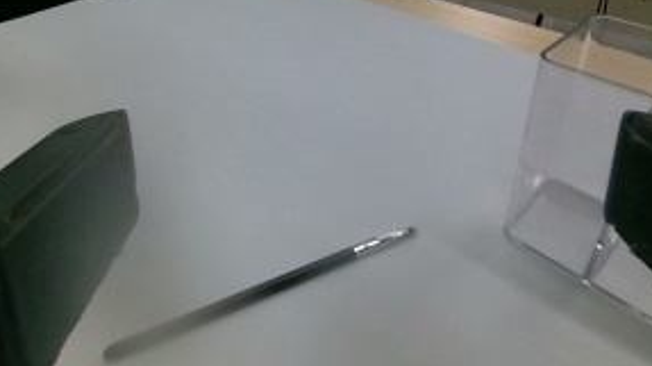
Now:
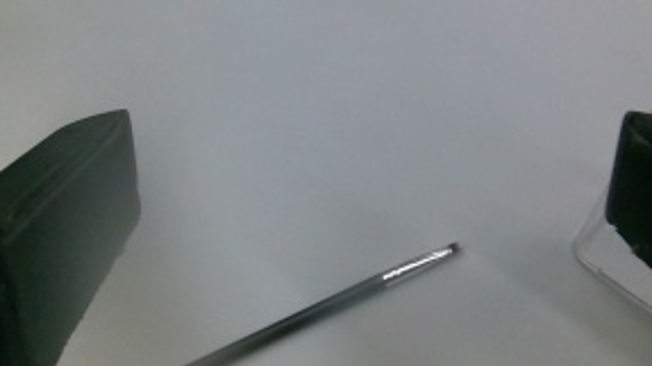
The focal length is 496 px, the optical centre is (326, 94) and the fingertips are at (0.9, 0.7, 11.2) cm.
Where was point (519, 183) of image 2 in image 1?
[461, 186]
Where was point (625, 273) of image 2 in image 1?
[545, 244]
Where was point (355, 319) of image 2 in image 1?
[331, 281]
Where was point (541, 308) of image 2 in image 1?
[479, 269]
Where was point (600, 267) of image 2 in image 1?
[524, 240]
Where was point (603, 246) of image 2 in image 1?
[527, 226]
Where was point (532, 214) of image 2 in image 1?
[471, 207]
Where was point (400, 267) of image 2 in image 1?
[368, 242]
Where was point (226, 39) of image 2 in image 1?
[221, 90]
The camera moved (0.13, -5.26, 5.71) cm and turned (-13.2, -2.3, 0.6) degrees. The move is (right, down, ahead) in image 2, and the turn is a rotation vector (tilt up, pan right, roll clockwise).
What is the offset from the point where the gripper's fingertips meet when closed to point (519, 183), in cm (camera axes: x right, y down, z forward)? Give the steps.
Same point in image 1: (461, 186)
Lens distortion: small
With the camera's turn undone = (461, 186) rotated by (13.2, 2.3, -0.6) degrees = (481, 70)
Disparity in y = 70 - 183 = -113 px
Pixels from centre = 70 - 94 = -24 px
Depth = (focal length × move down - pixels from centre × move ahead) / disparity = (496 × (-5.26) - (-24) × 5.71) / (-113) = (-2608.96 - (-137.04)) / (-113) = -2471.92 / (-113) = 21.9 cm
Right of the camera = (x - centre x) × depth / focal length = (519 - 326) × 21.9 / 496 = 8.5 cm
Down from the camera = (y - centre y) × depth / focal length = (183 - 94) × 21.9 / 496 = 3.9 cm
Offset = (right, down, depth) - fingertips = (8.5, 3.9, 21.9) - (0.9, 0.7, 11.2) = (7.6, 3.2, 10.7) cm
Would the fingertips close on that exact spot? no
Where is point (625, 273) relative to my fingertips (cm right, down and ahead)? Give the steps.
Same point in image 1: (545, 244)
Lens distortion: small
With the camera's turn undone = (545, 244) rotated by (13.2, 2.3, -0.6) degrees = (561, 125)
Disparity in y = 125 - 273 = -148 px
Pixels from centre = 125 - 94 = 31 px
Depth = (focal length × move down - pixels from centre × move ahead) / disparity = (496 × (-5.26) - 31 × 5.71) / (-148) = (-2608.96 - 177.01) / (-148) = -2785.97 / (-148) = 18.8 cm
Right of the camera ≈ 11.5 cm
Down from the camera ≈ 6.9 cm
Offset = (right, down, depth) - fingertips = (11.5, 6.9, 18.8) - (0.9, 0.7, 11.2) = (10.6, 6.2, 7.6) cm
Would the fingertips close on that exact spot? no
